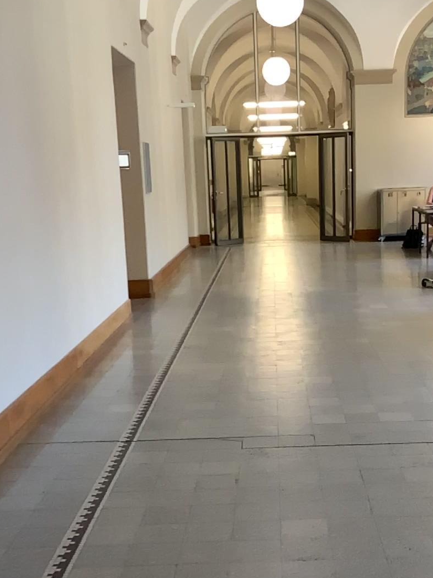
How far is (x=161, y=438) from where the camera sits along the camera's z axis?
489cm

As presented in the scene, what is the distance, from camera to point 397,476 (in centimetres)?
410

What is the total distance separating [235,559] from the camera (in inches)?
131

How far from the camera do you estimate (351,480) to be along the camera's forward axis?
13.4 feet
